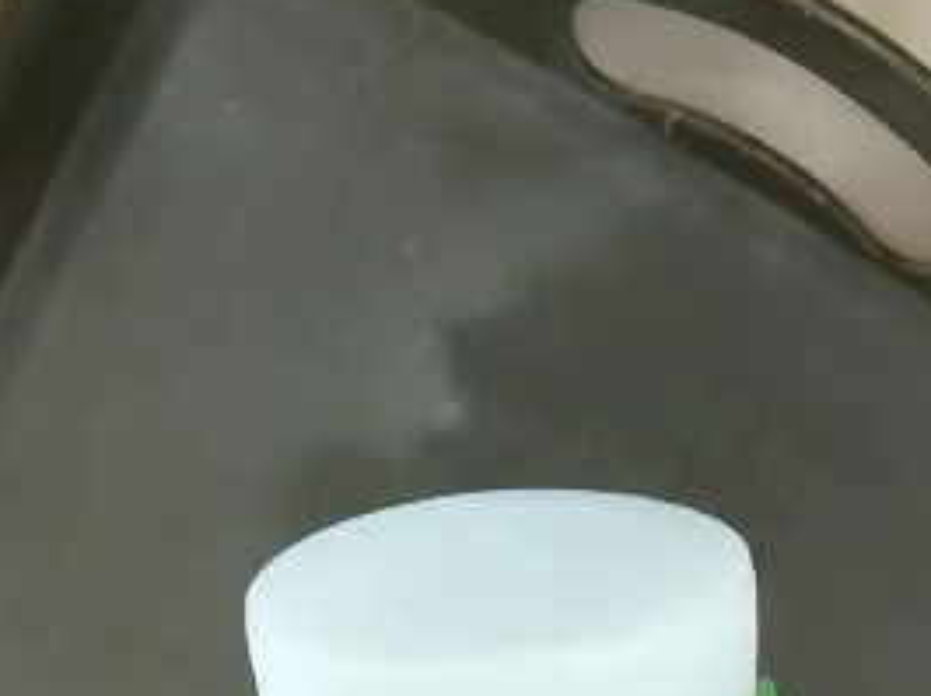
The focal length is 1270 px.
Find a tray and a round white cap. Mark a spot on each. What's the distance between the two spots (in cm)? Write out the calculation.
Tray: pixel (281, 232), depth ≈ 24.4 cm
Round white cap: pixel (477, 652), depth ≈ 11.6 cm
Offset in the image plane ≈ 7.7 cm
Depth offset = 24.4 - 11.6 = 12.8 cm
Straight-line distance = √(offset in the image plane² + depth offset²) = √(7.7² + 12.8²) = 14.9 cm
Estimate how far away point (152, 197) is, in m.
0.25
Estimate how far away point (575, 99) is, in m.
0.23
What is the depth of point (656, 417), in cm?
24.1
